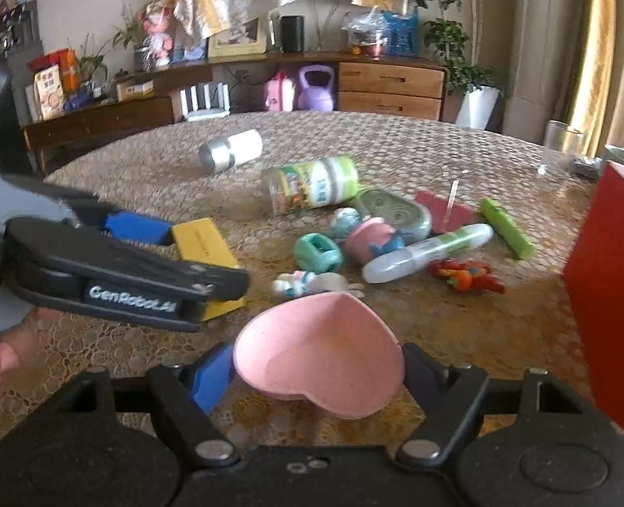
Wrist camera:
The spot at pixel x=399, y=12 sits 139 centimeters from the camera.
Weighing the spot at pixel x=162, y=310 against the spot at pixel x=86, y=284 for camera distance, the nearer is the spot at pixel x=86, y=284.
Weighing the spot at pixel x=298, y=89 against the spot at pixel x=266, y=307 for camera distance, the nearer is the spot at pixel x=266, y=307.
The spot at pixel x=470, y=157 and the spot at pixel x=30, y=225 sit about 49 centimeters from each other.
Ranking the spot at pixel x=30, y=225 and the spot at pixel x=470, y=157 by depth, the farther comes out as the spot at pixel x=470, y=157.
